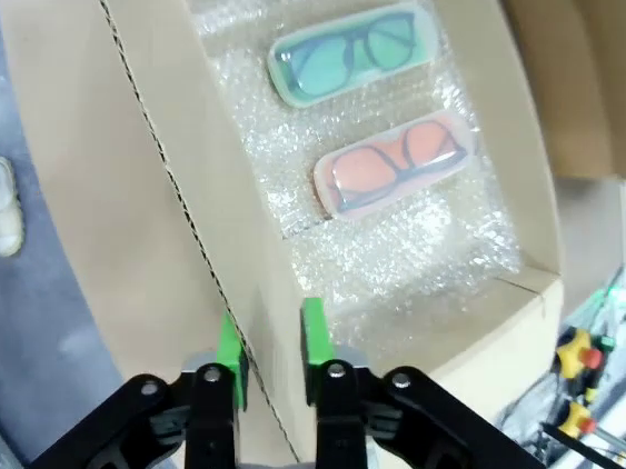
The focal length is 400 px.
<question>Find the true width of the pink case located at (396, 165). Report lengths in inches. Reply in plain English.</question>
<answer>Close to 2.5 inches.</answer>
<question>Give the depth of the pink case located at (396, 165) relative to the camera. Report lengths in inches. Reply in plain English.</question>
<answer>The pink case located at (396, 165) sits about 14.1 inches away.</answer>
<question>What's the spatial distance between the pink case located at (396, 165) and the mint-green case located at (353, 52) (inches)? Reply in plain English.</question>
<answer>About 4.3 inches, straight-line.</answer>
